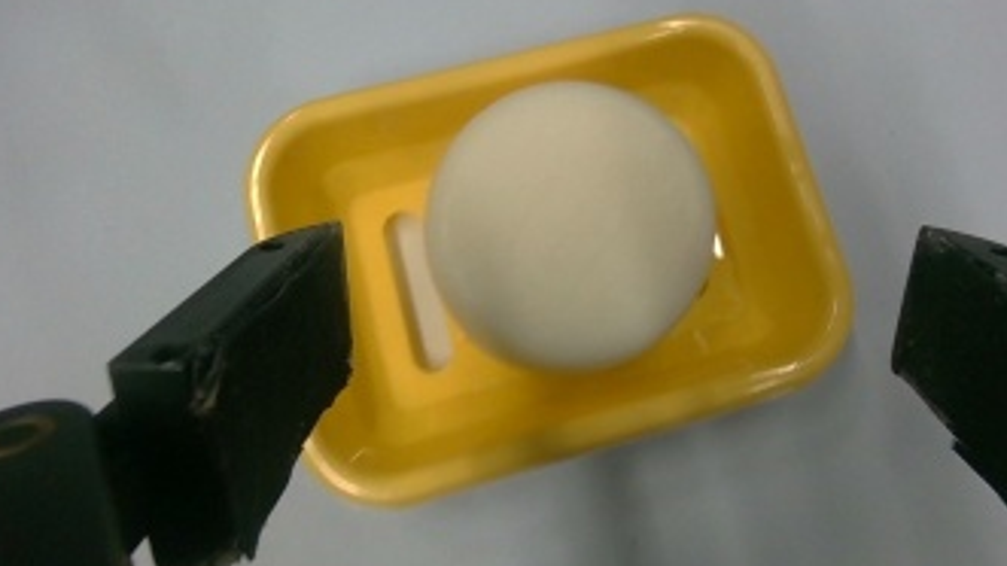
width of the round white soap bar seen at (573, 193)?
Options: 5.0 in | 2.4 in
2.4 in

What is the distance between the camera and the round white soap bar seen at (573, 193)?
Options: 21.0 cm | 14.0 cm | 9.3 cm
14.0 cm

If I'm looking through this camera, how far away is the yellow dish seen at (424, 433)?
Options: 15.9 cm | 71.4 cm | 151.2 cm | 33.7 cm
15.9 cm

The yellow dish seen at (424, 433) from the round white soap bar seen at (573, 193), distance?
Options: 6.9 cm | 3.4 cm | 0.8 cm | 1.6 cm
6.9 cm

